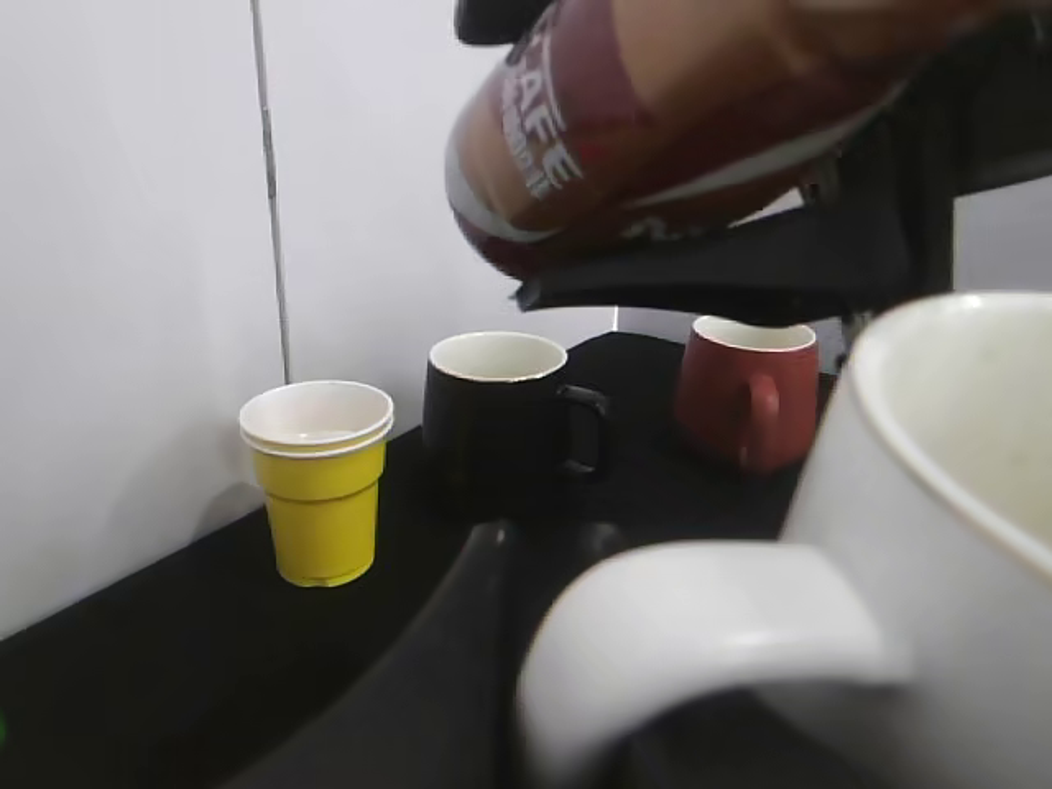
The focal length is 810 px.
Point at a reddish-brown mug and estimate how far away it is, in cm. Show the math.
Pixel: (747, 393)
Endpoints: (677, 388), (816, 403)
Size in pixels = √((816 - 677)² + (403 - 388)²) = 140 px
Physical size ≈ 8.9 cm
Depth = focal length × physical size / size in pixels = 810 × 8.9 / 140 = 51.5 cm
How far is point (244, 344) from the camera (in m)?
0.434
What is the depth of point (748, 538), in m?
0.446
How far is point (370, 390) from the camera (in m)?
0.419
